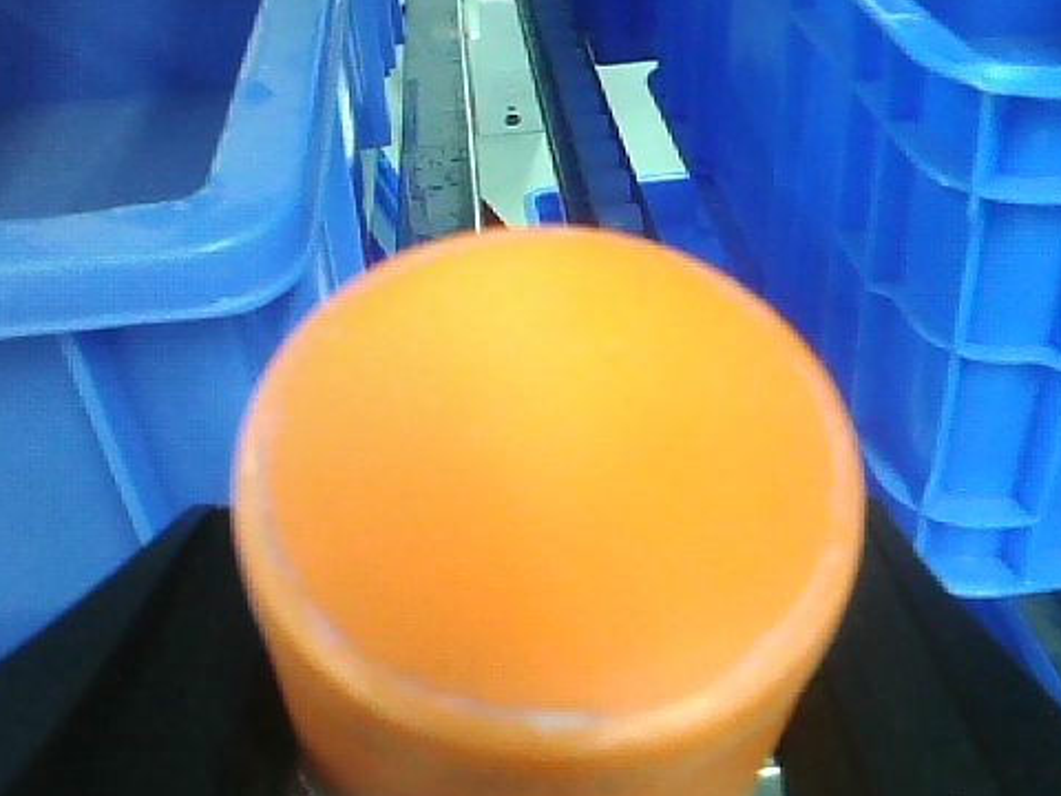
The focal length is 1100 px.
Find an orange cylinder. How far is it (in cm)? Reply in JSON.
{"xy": [547, 445], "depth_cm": 8.0}
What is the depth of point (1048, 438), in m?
0.291
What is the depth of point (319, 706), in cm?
7.8
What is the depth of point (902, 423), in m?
0.317
